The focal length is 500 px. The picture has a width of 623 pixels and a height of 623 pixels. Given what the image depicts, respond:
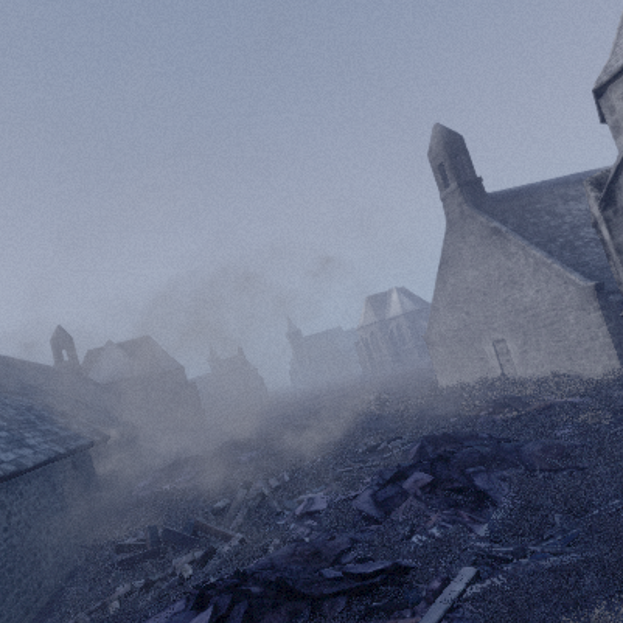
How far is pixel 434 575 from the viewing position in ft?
20.8

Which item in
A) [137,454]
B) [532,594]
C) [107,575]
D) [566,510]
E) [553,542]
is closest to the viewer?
[532,594]

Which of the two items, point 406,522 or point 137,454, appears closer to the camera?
point 406,522

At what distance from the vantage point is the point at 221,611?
6.02m

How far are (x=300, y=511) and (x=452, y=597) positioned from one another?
18.8ft

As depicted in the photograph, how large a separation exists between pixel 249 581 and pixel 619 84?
41.4ft

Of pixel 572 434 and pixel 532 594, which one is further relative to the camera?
pixel 572 434

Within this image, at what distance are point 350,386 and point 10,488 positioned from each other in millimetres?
54029

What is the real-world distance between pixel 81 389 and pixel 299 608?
31.2 meters

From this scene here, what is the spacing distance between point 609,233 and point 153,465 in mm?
28968

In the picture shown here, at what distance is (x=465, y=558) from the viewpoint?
6.65 m

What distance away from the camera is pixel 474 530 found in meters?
7.65

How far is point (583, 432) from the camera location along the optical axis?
995 cm

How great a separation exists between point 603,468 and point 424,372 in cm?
4053

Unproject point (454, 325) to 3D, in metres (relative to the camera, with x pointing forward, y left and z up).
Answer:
(27.18, -7.70, -0.76)

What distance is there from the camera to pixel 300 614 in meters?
5.73

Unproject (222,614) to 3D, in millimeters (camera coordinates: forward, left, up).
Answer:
(5901, 1063, -3612)

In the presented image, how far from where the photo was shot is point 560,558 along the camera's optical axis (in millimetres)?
5469

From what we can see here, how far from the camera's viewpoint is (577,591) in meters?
5.05

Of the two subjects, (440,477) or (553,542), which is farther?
(440,477)

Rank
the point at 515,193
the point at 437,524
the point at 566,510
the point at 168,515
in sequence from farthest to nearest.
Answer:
the point at 515,193 > the point at 168,515 > the point at 437,524 > the point at 566,510

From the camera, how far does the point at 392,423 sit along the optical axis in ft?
70.7

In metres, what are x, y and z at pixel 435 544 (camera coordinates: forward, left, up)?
(7.08, -1.74, -3.29)
